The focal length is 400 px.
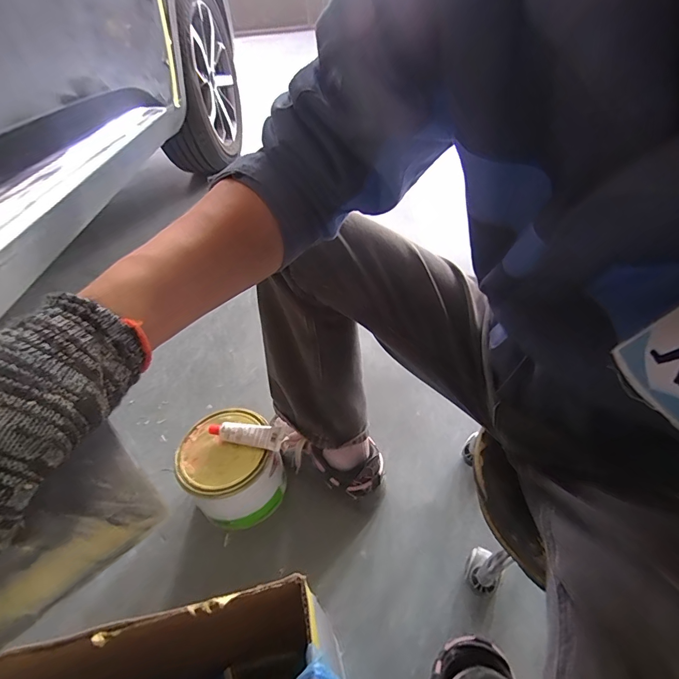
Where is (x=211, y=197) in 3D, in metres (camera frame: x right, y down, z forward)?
(-0.093, -0.103, 0.292)

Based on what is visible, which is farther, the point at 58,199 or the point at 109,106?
the point at 109,106

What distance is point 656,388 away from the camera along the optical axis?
202mm

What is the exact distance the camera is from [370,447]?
68.1cm

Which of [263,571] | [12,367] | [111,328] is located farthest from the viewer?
[263,571]

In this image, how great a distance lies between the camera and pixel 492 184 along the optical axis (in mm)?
281

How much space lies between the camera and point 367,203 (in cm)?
33.9

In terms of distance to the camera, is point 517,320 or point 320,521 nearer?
point 517,320

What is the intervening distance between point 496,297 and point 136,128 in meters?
1.14

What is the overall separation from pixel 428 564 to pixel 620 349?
1.801 feet

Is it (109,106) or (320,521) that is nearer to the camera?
(320,521)

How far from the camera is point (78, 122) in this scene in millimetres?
855

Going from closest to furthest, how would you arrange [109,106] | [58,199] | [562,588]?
[562,588], [58,199], [109,106]

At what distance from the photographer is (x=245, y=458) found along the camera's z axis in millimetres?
654

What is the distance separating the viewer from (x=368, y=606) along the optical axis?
1.990 ft

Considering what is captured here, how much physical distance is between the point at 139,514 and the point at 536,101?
12.10 inches

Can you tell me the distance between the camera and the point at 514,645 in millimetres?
566

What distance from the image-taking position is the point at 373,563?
65.0 cm

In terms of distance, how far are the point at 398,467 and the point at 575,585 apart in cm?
48.9

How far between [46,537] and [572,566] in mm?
326

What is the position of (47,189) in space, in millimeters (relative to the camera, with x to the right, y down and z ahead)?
(-562, -289, 778)

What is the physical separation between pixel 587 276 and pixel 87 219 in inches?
40.08

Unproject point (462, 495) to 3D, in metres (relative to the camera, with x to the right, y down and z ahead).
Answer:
(0.216, 0.273, 0.706)
